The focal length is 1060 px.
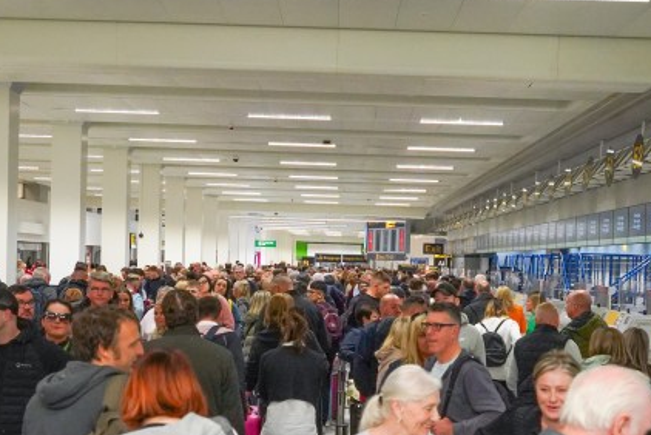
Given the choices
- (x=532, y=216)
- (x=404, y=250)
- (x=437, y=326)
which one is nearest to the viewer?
(x=437, y=326)

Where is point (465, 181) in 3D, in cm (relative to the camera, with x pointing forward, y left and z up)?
(3538, -464, 118)

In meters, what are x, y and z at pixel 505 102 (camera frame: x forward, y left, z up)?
(17.47, -2.93, 1.85)

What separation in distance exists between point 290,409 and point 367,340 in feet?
11.2

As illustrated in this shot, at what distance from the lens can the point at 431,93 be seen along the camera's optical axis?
16564mm

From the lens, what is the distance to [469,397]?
4907 millimetres

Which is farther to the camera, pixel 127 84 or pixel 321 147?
pixel 321 147

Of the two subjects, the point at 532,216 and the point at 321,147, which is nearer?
the point at 321,147

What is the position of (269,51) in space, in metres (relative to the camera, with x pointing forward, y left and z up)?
(12.96, 0.67, 1.96)

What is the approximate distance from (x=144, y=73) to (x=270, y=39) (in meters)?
2.28

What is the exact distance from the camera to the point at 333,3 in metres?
11.6

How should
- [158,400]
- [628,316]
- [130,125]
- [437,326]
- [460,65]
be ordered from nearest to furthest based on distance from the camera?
1. [158,400]
2. [437,326]
3. [460,65]
4. [628,316]
5. [130,125]

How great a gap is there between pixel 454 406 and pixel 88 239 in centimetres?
4248

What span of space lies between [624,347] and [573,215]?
808 inches

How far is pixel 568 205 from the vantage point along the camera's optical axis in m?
26.5

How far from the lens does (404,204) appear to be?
50.3m

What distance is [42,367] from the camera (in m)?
5.21

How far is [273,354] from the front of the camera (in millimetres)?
6318

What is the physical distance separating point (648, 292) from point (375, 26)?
6258mm

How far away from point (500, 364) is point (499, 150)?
1622 centimetres

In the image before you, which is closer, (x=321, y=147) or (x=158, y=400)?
(x=158, y=400)

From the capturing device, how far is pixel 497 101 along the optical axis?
1735 centimetres

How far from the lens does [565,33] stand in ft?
41.9
